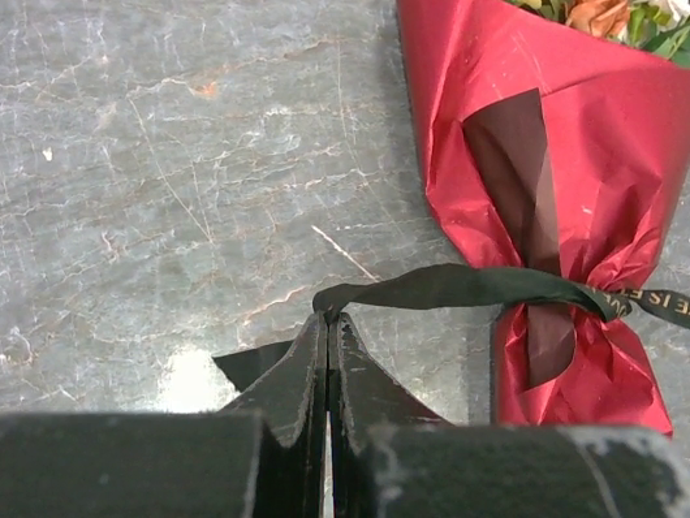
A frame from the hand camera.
Input: Compute the depth of the point at (290, 96) in camera coordinates. (in inches) No need to be exact. Number only.
Output: 16
Input: Which would the camera see as farther away: the point at (460, 0) or the point at (677, 17)?
Output: point at (677, 17)
Input: Which is the more distant of the point at (677, 340) and the point at (495, 39)?
Output: point at (677, 340)
Input: What is the depth value of the point at (516, 393), in inches? No need to be exact. Number only.
Output: 13
Input: Compute the depth of the point at (11, 309) in camera coordinates. (in inches) No need to be exact. Number only.
Output: 14
